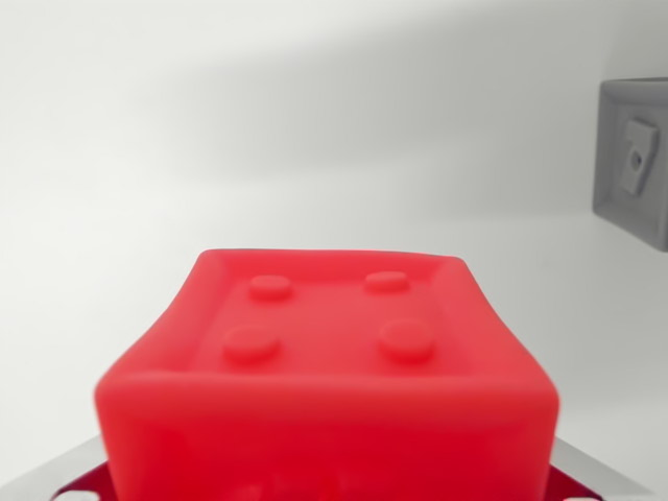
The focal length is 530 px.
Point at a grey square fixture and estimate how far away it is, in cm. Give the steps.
Position in the image: (631, 148)
Edge pixels: (630, 79), (630, 232)
Apparent size = 232 - 79 = 153 px
Physical size ≈ 5.4 cm
Distance from the camera = focal length · physical size / apparent size = 530 · 5.4 / 153 = 18.7 cm
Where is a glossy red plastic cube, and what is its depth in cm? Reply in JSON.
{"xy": [300, 375], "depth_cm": 6.5}
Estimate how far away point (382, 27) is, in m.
0.206
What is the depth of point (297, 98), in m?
0.214
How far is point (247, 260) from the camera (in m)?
0.098
